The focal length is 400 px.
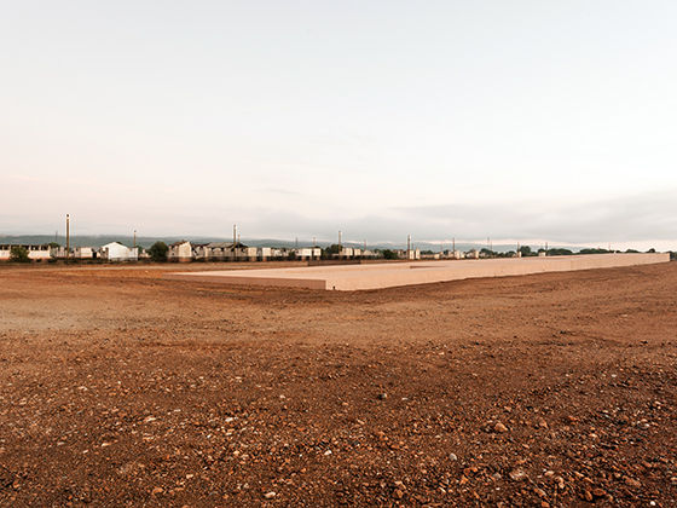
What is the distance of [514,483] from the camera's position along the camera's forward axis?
9.27ft

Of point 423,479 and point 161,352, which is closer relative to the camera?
point 423,479

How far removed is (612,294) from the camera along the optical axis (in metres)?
15.8

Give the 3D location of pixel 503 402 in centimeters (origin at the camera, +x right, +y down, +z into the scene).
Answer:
(180, 162, 437)

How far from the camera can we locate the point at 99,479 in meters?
2.89

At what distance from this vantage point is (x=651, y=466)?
9.88ft

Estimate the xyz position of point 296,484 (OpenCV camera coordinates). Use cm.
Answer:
(-29, 162, 283)

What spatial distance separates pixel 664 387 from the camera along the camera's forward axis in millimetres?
4802

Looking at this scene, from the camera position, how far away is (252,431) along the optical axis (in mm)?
3639

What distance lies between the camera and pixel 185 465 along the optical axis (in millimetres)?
3072

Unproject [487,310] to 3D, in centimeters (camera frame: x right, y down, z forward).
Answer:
(435, 165, 1171)

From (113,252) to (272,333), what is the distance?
80.2 metres

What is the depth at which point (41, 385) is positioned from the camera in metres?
4.84

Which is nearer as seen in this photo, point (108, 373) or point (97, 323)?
point (108, 373)

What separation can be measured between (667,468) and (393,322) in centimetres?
673

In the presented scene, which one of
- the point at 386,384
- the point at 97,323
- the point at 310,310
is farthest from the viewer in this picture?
the point at 310,310

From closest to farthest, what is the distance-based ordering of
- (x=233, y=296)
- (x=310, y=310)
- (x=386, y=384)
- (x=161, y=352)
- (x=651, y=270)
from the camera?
(x=386, y=384) < (x=161, y=352) < (x=310, y=310) < (x=233, y=296) < (x=651, y=270)

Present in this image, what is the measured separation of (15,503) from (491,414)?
390cm

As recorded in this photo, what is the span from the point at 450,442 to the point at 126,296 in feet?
46.7

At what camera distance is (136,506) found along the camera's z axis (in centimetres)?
260

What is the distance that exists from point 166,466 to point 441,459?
6.94 ft

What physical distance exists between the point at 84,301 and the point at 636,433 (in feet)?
48.3

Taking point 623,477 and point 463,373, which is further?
point 463,373
